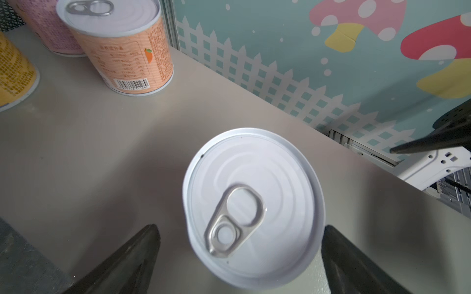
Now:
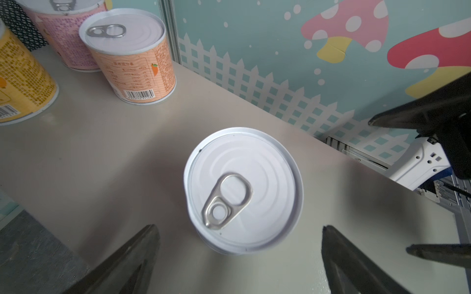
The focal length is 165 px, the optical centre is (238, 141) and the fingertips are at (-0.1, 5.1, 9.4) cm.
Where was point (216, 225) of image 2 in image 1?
[223, 252]
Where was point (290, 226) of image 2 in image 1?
[310, 251]
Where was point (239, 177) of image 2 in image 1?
[248, 190]
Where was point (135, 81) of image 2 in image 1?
[126, 69]
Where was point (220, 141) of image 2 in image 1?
[226, 145]
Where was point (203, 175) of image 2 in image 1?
[206, 188]
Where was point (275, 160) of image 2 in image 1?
[291, 168]
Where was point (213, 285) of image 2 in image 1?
out of view
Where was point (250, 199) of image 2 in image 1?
[262, 218]
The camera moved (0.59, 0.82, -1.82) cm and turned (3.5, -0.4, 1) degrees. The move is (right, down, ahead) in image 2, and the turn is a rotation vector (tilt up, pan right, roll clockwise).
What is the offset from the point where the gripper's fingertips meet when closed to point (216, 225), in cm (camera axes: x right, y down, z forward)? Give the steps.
In image 1: (223, 252)
Lens distortion: small
Corrected for the turn = (223, 252) rotated by (-3.5, 0.4, -1) degrees = (226, 267)
Parallax in y = 267 − 225 = 42 px
Pixels from centre = 267 − 141 = 126 px
Depth = (focal length × move down − pixels from centre × move ahead) / parallax = (165 × 0.82 − 126 × (-1.82)) / 42 = (135.3 − (-229.32)) / 42 = 364.62 / 42 = 8.7 cm
Right of the camera ≈ -1.1 cm
Down from the camera ≈ 4.1 cm
Offset = (right, down, depth) − fingertips = (-1.1, 4.1, 8.7) − (-0.1, 5.1, 9.4) = (-1.0, -1.0, -0.7) cm
Would the fingertips close on that exact spot? maybe
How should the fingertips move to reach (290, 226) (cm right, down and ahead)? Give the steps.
In image 1: (310, 251)
Lens distortion: small
Corrected for the turn = (310, 251) rotated by (-3.5, 0.4, -1) degrees = (317, 265)
Parallax in y = 265 − 226 = 39 px
Pixels from centre = 265 − 141 = 124 px
Depth = (focal length × move down − pixels from centre × move ahead) / parallax = (165 × 0.82 − 124 × (-1.82)) / 39 = (135.3 − (-225.68)) / 39 = 360.98 / 39 = 9.3 cm
Right of the camera ≈ 2.9 cm
Down from the camera ≈ 4.5 cm
Offset = (right, down, depth) − fingertips = (2.9, 4.5, 9.3) − (-0.1, 5.1, 9.4) = (3.0, -0.6, -0.1) cm
Would the fingertips close on that exact spot? maybe
